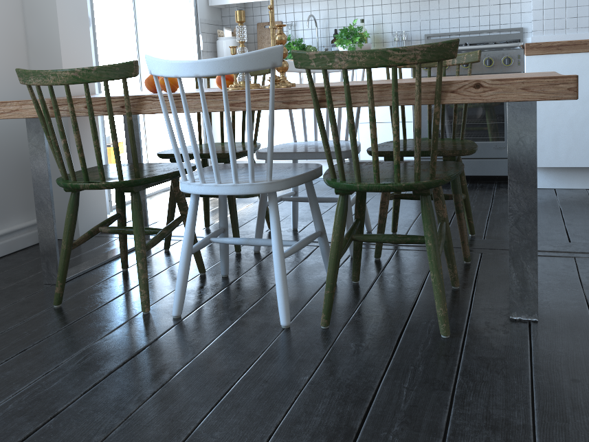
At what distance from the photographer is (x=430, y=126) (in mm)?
2677

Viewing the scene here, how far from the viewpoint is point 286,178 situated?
186cm

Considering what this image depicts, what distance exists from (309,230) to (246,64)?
1.43 metres

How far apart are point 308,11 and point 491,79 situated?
133 inches

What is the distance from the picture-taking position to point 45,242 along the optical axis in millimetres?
2391

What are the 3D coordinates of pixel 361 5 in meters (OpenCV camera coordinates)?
(0.51, -1.65, 4.49)

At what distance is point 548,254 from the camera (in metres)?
2.39

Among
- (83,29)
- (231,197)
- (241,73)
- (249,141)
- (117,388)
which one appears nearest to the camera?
(117,388)

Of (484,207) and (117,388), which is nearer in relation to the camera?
(117,388)

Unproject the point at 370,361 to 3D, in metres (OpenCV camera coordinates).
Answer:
(0.20, 0.36, 1.63)

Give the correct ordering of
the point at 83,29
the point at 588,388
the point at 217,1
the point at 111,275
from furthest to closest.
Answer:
1. the point at 217,1
2. the point at 83,29
3. the point at 111,275
4. the point at 588,388

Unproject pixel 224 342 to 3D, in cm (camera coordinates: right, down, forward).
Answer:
(-20, 35, 180)

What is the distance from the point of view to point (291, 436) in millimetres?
1330

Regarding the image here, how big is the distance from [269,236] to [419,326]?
4.01ft

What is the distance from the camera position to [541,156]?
3.54m

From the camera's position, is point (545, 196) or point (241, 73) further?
point (545, 196)

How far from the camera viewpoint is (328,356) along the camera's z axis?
168 centimetres

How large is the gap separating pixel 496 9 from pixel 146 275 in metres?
3.33

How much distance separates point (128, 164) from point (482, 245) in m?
1.49

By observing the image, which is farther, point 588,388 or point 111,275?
point 111,275

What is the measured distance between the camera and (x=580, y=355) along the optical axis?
62.6 inches

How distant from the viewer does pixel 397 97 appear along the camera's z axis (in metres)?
1.58

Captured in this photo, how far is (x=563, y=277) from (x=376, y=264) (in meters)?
0.68
